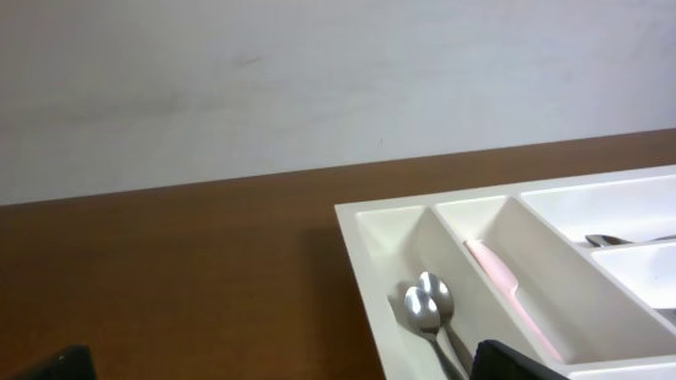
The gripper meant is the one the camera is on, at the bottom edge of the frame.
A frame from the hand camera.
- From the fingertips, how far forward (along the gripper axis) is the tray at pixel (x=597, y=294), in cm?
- roughly 15.9 cm
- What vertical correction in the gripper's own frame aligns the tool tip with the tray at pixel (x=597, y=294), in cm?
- down: 9.7 cm
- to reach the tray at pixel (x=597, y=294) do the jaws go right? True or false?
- true
